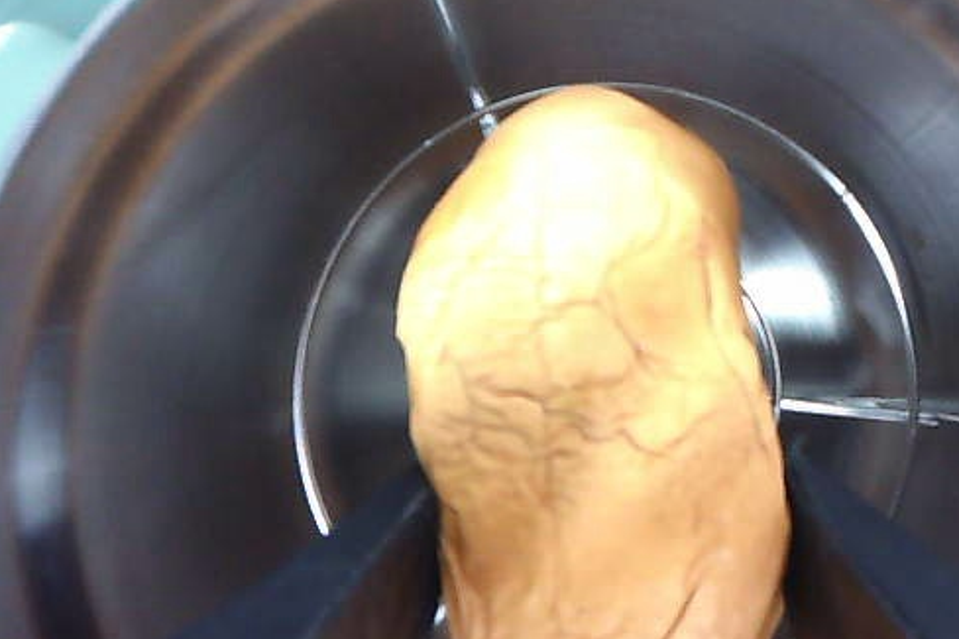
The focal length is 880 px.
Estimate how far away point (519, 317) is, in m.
0.10
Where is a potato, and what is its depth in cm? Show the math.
Position in the image: (592, 392)
Endpoints: (418, 452), (767, 387)
Apparent size = √((767 - 418)² + (452 - 387)²) = 355 px
True size ≈ 4.2 cm
Distance = focal length × true size / apparent size = 880 × 4.2 / 355 = 10.4 cm
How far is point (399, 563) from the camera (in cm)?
9.8
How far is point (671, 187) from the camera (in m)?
0.11
